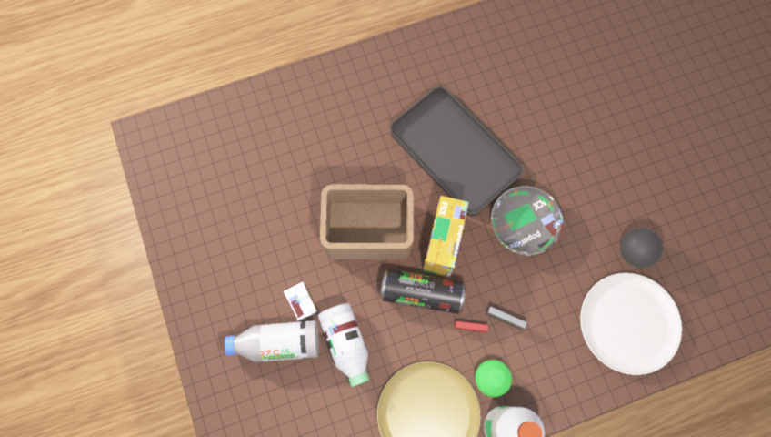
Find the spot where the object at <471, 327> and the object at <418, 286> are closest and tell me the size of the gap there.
About 0.012 meters.
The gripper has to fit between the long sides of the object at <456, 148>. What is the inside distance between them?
About 0.128 meters.
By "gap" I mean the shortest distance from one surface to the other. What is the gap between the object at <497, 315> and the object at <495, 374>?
About 0.064 meters.
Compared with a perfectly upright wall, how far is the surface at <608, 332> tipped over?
About 90°.
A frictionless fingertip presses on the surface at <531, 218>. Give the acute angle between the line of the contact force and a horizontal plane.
About 90°.
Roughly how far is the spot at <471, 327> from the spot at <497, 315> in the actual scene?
About 0.047 meters.
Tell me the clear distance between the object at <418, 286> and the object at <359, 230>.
About 0.022 meters.
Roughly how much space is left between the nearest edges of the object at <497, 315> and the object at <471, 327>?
About 0.017 meters.
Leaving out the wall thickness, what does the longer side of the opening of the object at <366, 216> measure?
About 0.130 meters.
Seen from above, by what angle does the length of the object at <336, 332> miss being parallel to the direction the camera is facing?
About 22°.
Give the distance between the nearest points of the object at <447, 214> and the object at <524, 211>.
About 0.045 meters.
